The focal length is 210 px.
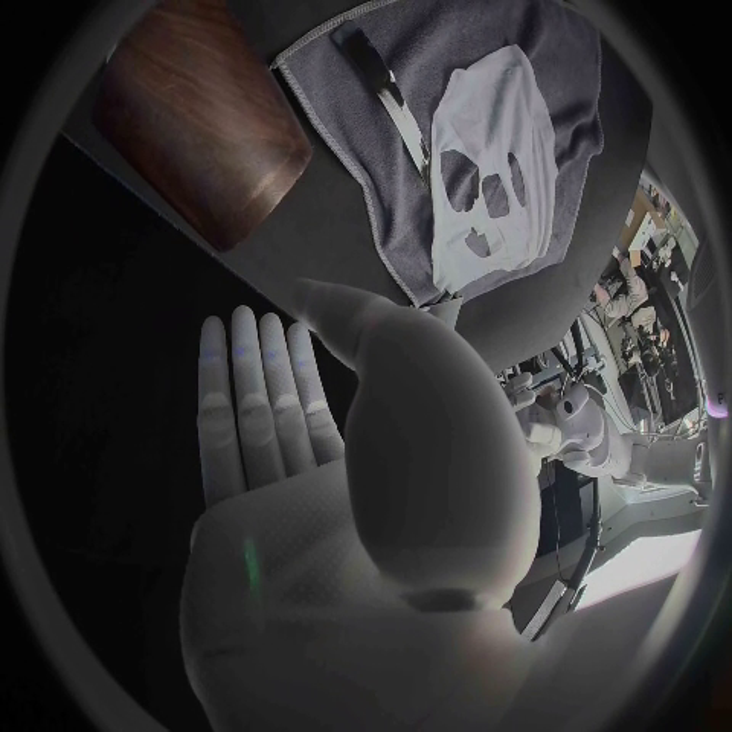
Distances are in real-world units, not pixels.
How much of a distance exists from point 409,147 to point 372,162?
3.1 cm

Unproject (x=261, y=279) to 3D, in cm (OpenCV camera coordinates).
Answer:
(-11.6, -8.1, 22.0)

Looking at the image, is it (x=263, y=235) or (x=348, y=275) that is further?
(x=348, y=275)

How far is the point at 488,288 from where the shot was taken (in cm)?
27.4

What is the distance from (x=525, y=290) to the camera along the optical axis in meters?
0.287

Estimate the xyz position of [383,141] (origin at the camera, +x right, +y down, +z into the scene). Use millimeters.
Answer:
(18, -136, 120)

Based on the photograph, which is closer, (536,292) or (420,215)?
(420,215)

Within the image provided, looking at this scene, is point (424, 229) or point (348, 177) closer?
point (348, 177)

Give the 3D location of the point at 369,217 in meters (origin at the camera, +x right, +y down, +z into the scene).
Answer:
(0.010, -0.115, 0.181)

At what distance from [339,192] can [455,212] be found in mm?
117

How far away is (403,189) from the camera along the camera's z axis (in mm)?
156

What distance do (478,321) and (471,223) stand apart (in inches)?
7.85

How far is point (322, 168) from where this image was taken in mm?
138

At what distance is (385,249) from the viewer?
0.680ft

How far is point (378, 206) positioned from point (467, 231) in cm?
10.6

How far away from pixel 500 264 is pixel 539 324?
270 mm

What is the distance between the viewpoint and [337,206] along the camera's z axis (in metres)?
0.168

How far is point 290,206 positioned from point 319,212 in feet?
0.090

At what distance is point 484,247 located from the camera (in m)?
0.214

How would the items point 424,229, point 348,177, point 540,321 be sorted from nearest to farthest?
1. point 348,177
2. point 424,229
3. point 540,321

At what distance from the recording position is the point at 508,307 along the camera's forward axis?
323 mm

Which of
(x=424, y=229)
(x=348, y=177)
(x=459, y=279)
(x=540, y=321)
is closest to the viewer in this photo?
(x=348, y=177)

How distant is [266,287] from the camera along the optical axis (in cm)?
23.2
